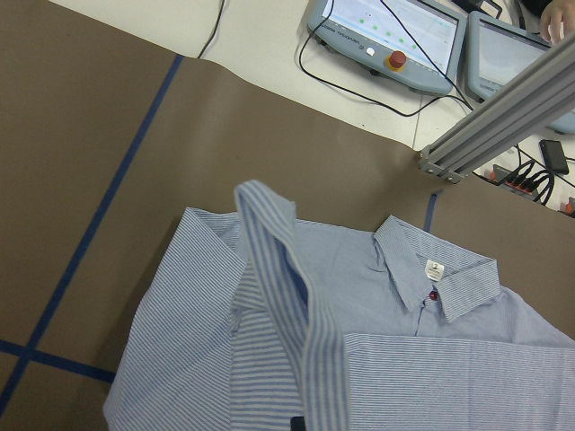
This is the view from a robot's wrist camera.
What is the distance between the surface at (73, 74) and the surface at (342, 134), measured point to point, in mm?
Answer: About 352 millimetres.
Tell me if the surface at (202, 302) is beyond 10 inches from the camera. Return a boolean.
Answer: True
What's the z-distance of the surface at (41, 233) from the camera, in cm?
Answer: About 43.8 centimetres.
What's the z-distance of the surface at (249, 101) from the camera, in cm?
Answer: About 56.4 centimetres.
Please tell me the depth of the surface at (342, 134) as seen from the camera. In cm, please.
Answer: About 58.9 centimetres.
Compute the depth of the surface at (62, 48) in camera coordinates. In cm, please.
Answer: About 51.3 centimetres.
